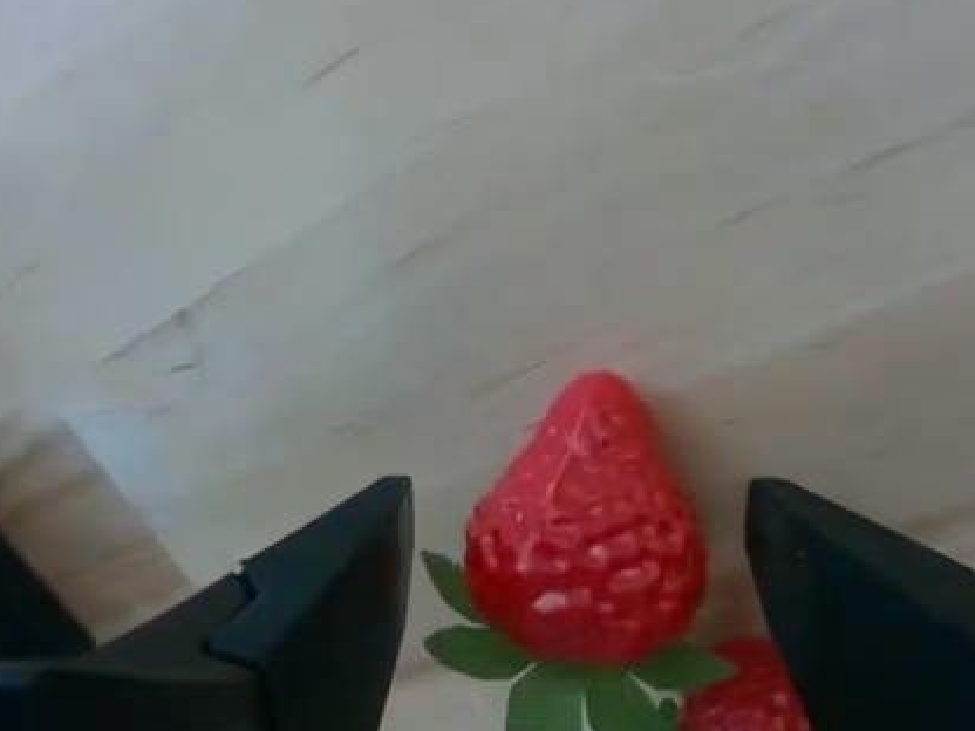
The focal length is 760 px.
Prompt: Determine how far the end effector tips are from the seeded red strawberry at x=584, y=530. (Unit: centimetres)
Response: 1.6 cm

